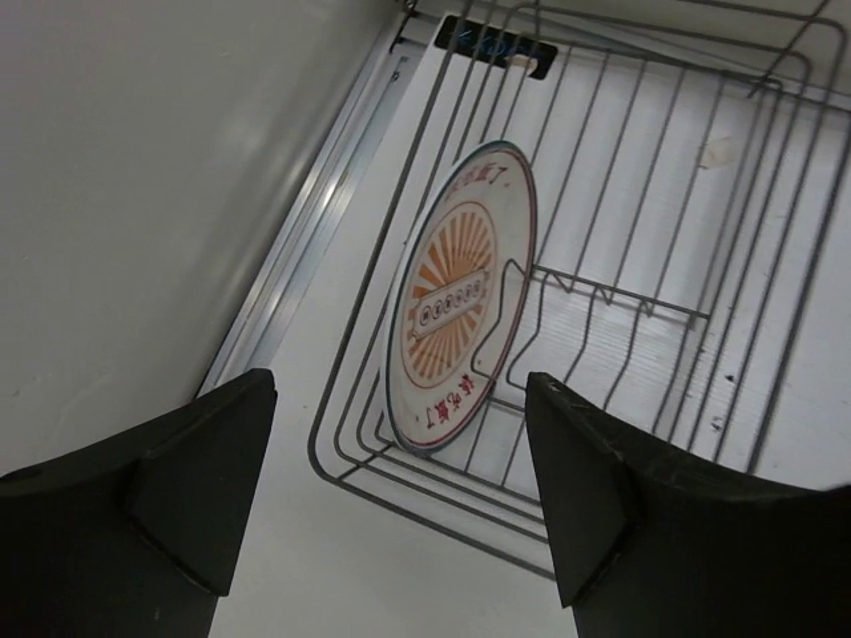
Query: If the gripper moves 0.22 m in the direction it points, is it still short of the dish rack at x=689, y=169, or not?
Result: Yes
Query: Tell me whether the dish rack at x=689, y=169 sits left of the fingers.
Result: No
